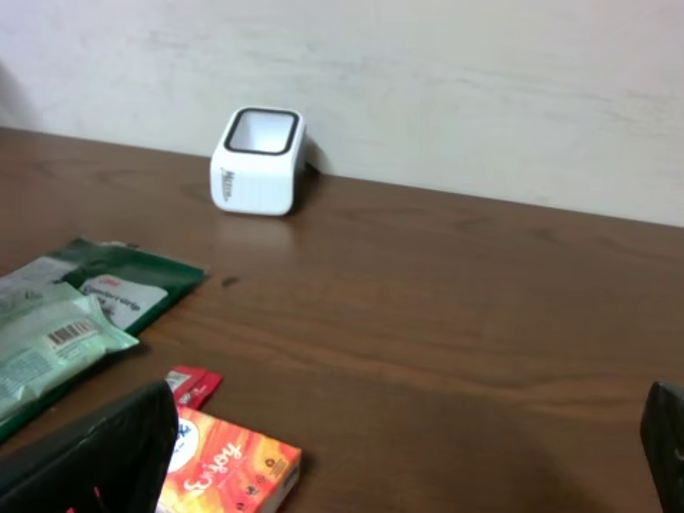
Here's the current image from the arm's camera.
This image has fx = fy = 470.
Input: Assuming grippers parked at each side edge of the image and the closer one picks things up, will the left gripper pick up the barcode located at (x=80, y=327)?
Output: yes
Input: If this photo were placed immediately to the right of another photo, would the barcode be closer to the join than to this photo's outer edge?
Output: yes
